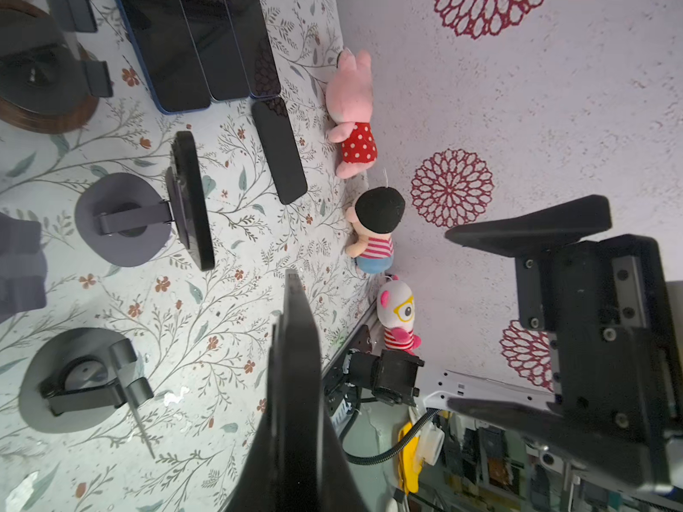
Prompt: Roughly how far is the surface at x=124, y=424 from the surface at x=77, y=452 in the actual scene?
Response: About 39 millimetres apart.

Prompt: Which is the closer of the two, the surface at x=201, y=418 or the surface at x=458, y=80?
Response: It's the surface at x=201, y=418.

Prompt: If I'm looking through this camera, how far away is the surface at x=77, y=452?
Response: 220 millimetres, roughly.

